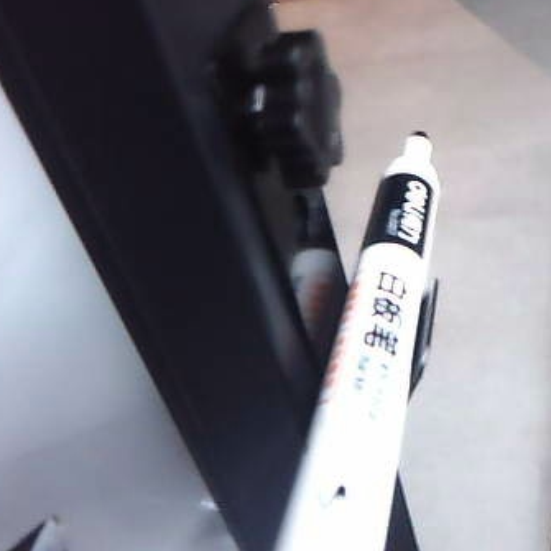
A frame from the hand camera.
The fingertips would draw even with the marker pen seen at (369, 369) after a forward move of 0.036 m.
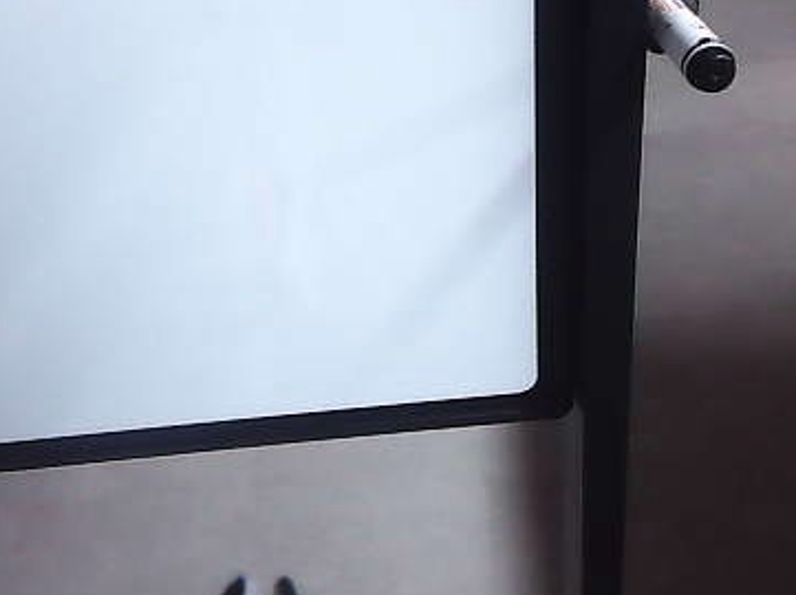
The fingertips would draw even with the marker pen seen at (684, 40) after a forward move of 0.256 m.
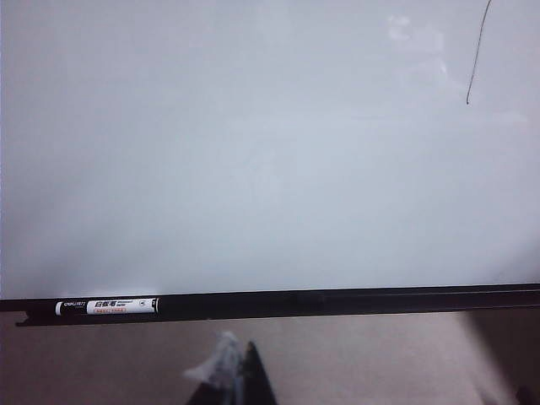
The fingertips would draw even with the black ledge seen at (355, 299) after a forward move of 0.282 m.
